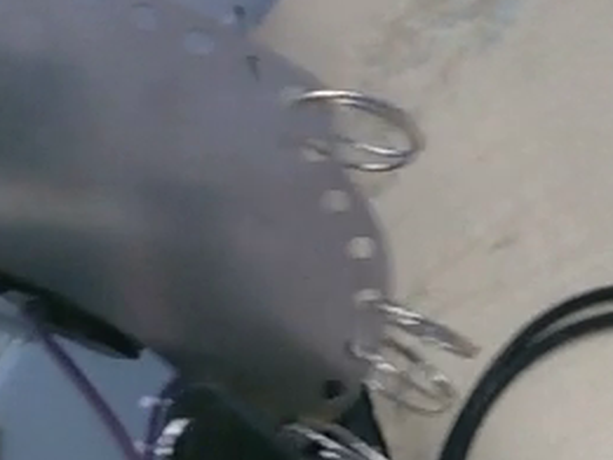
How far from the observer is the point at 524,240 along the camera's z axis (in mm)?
415

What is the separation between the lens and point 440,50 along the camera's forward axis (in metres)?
0.522

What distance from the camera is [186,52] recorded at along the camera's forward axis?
160mm

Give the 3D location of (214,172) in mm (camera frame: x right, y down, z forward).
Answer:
(-15, -9, 162)

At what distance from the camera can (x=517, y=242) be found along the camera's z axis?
41.8 centimetres

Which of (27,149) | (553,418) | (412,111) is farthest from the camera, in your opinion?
(412,111)

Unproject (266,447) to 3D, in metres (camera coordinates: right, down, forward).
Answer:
(-0.006, 0.035, 0.161)

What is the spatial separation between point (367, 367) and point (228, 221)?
3.5 centimetres

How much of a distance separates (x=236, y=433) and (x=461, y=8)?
15.70 inches

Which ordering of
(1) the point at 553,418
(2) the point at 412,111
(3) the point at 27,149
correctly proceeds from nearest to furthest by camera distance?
(3) the point at 27,149 < (1) the point at 553,418 < (2) the point at 412,111

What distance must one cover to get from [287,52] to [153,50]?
522mm

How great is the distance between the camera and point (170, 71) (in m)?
0.159

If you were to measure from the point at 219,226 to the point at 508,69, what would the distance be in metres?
0.333

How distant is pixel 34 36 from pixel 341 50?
467 millimetres

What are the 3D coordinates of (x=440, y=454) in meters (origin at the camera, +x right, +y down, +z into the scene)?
(0.053, 0.089, 0.398)

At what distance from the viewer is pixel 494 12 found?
1.638ft

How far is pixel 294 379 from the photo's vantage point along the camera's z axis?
0.171 meters

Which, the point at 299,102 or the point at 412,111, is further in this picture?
the point at 412,111

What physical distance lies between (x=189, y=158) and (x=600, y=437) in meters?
0.234

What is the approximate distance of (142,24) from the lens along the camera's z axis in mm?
157

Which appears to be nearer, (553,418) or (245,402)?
(245,402)

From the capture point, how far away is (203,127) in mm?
161

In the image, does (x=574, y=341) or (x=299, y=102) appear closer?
(x=299, y=102)
